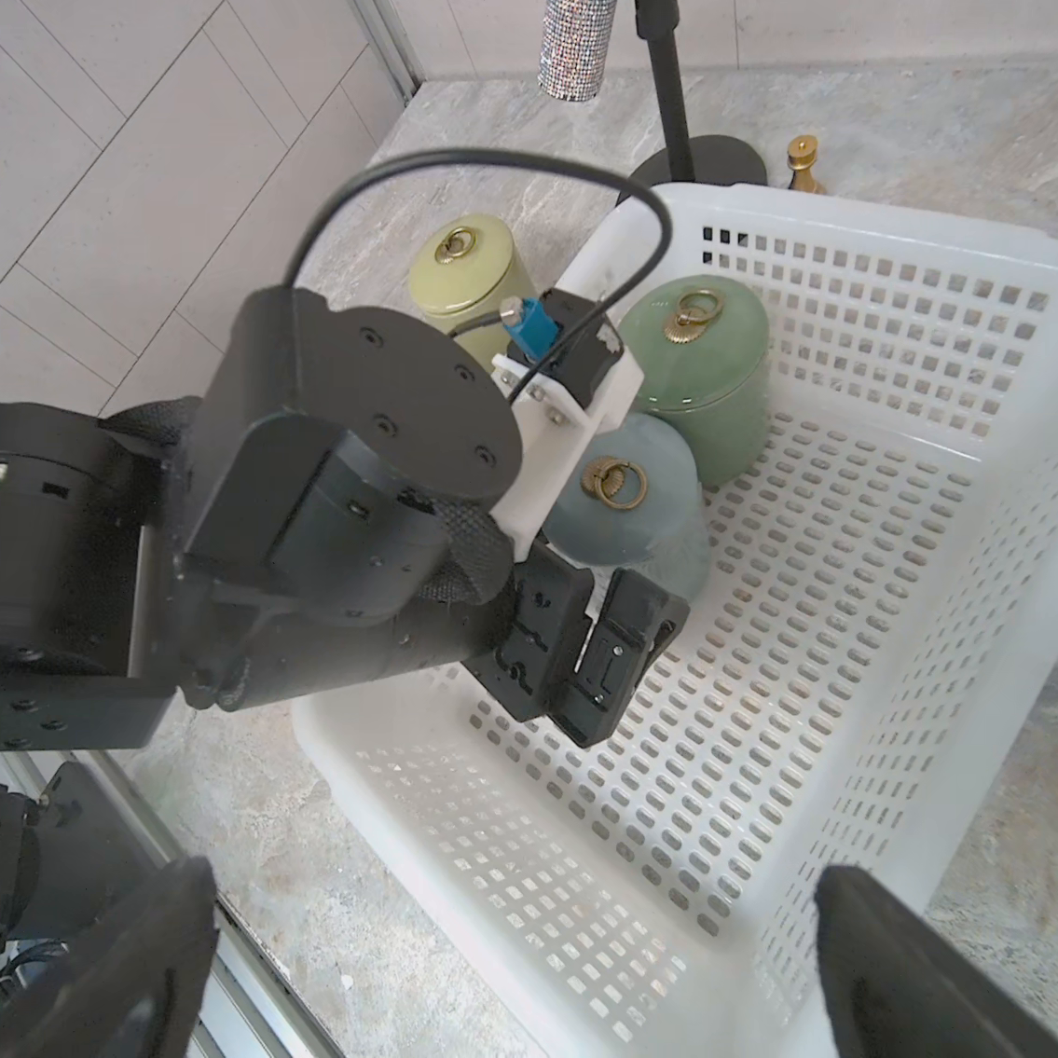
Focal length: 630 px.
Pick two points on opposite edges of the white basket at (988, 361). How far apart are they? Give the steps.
Real span ~ 36.6 cm
Edge pixels: (489, 982), (1001, 224)
Apparent span = sqrt((1001 - 489)**2 + (982 - 224)**2) = 915 px
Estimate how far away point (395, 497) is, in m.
0.137
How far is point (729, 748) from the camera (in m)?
0.329
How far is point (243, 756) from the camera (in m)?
0.453
